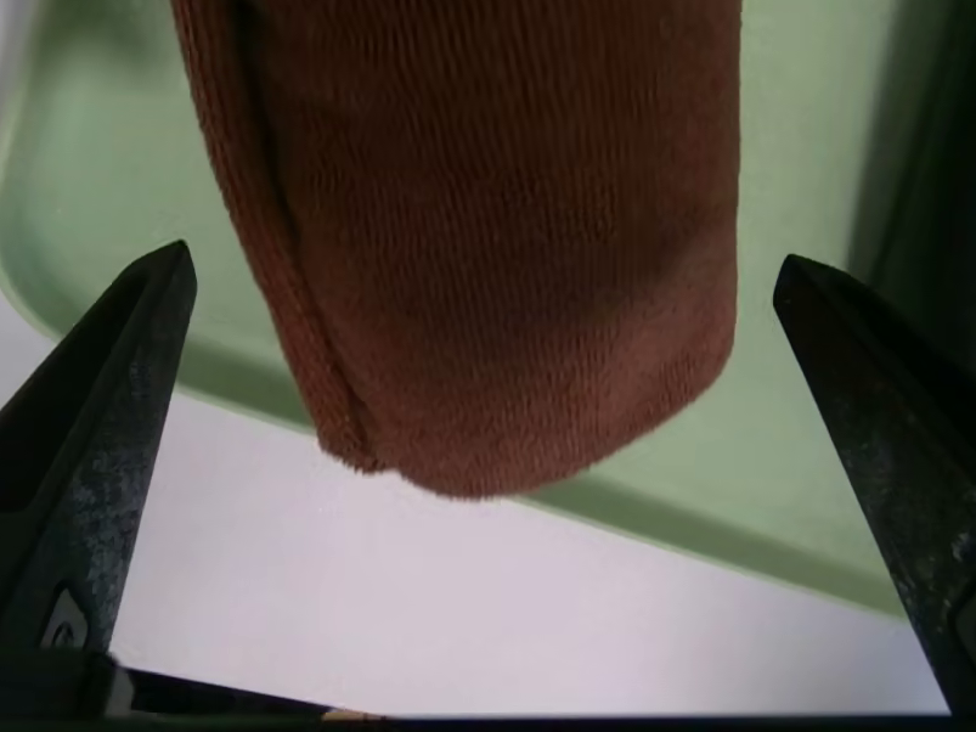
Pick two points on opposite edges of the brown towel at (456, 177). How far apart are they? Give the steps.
Real size ≈ 7.7 cm
Edge pixels: (216, 177), (738, 177)
Apparent size = 738 − 216 = 522 px
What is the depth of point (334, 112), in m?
0.10
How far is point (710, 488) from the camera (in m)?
0.23
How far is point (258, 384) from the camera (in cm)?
19.0
